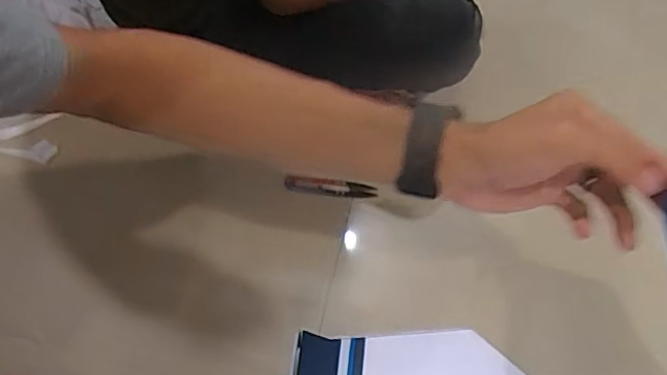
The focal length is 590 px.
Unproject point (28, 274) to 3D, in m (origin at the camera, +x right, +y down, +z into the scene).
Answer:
(-0.350, 0.100, 0.671)

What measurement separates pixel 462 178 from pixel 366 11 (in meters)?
0.407

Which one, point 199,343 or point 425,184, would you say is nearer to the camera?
point 425,184

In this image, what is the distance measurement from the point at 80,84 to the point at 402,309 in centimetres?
47.3

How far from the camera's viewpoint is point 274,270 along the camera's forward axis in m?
0.679

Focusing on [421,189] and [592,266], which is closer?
[421,189]

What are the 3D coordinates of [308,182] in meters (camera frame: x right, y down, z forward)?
(-0.033, -0.006, 0.766)

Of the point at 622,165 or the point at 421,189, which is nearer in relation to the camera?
the point at 622,165

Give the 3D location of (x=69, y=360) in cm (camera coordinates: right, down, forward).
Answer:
(-27.9, 18.2, 61.9)

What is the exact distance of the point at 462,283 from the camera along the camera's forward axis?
0.710m

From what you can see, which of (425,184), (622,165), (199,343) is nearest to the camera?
(622,165)

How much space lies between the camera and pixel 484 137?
361mm

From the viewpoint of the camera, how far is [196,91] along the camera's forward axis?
1.314 ft

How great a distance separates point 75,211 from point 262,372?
0.320 metres

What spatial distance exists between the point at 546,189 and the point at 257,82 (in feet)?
0.689

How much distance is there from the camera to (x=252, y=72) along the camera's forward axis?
40.4 centimetres

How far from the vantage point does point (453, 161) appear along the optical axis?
1.221 ft

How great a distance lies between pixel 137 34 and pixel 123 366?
374 mm

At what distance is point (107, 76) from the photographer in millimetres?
396

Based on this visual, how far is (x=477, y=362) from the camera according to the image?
625 millimetres

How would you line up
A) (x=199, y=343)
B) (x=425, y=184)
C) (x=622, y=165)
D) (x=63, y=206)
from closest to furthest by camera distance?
(x=622, y=165), (x=425, y=184), (x=199, y=343), (x=63, y=206)

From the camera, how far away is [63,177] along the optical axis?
761mm

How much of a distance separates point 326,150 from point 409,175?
5.8 centimetres
